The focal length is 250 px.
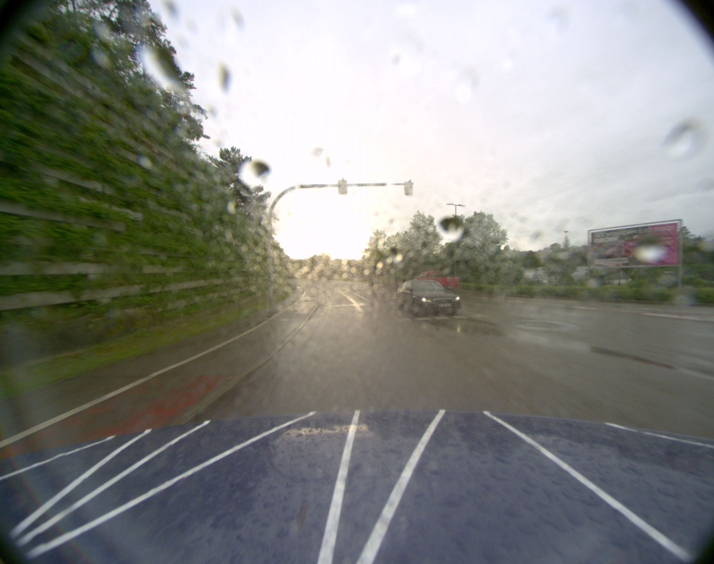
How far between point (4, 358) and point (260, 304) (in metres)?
11.3

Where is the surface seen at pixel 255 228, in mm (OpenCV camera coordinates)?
(-10751, -5915, 26190)

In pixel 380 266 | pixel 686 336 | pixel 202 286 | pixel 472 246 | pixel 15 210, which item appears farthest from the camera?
pixel 380 266

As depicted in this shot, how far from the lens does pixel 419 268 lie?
32807 millimetres

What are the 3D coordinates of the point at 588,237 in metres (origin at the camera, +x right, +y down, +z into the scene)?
(13.01, -2.65, 14.18)

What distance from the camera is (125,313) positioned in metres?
6.34

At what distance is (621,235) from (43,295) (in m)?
22.0

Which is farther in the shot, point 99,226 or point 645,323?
point 645,323

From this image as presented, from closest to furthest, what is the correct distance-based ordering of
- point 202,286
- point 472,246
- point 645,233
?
1. point 202,286
2. point 645,233
3. point 472,246

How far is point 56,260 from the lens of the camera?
5180 millimetres

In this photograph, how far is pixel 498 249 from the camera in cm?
2316

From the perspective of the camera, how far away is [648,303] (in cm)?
1181

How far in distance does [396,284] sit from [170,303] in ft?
101

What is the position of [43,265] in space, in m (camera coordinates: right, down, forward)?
(-6.18, -0.37, 4.92)

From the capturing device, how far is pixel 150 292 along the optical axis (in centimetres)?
739

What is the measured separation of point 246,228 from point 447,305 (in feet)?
60.2

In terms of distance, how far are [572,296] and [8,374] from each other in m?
20.6

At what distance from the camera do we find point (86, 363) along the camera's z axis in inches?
194

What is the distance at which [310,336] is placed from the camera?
751 cm

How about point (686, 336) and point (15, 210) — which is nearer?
point (15, 210)

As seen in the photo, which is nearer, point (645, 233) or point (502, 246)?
point (645, 233)

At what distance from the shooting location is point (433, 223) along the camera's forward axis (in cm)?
3240

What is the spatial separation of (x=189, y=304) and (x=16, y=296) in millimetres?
4489
